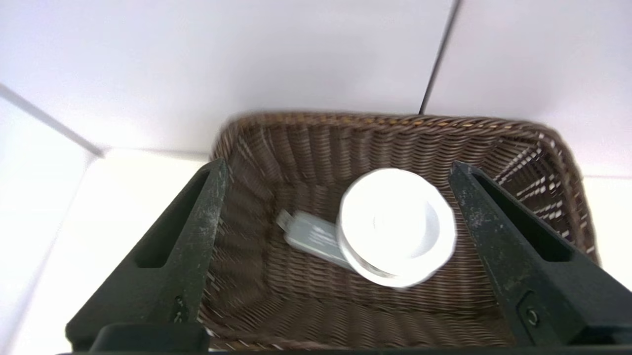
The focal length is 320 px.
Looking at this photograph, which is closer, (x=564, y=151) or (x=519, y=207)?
(x=519, y=207)

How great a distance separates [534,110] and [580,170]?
0.139 m

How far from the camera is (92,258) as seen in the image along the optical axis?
37.6 centimetres

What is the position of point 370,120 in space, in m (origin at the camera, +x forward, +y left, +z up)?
(0.284, -0.049, 0.053)

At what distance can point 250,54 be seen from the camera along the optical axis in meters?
0.246

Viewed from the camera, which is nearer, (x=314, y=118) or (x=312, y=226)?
(x=314, y=118)

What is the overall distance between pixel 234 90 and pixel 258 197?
4.33 inches

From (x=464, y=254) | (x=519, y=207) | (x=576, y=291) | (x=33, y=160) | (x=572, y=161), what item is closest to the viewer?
(x=576, y=291)

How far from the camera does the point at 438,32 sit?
20.8cm

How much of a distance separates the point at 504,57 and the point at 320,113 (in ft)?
0.490

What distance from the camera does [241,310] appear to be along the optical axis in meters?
0.265

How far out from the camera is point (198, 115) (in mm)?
333

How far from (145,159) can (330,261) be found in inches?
11.23

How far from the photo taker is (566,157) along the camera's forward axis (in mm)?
252

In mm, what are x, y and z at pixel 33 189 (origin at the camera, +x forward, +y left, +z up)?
(351, 314, -10)

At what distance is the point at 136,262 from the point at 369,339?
21.1 centimetres

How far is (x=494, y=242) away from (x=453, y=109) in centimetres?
21.0

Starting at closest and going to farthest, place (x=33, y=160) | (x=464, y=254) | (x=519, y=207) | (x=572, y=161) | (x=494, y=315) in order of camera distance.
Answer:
(x=519, y=207) < (x=572, y=161) < (x=494, y=315) < (x=464, y=254) < (x=33, y=160)

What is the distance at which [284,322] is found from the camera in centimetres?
25.9

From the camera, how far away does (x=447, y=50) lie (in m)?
0.219

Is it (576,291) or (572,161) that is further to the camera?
(572,161)

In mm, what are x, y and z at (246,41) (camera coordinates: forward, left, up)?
(233, 51, 102)

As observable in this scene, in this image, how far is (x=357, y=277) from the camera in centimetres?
32.1
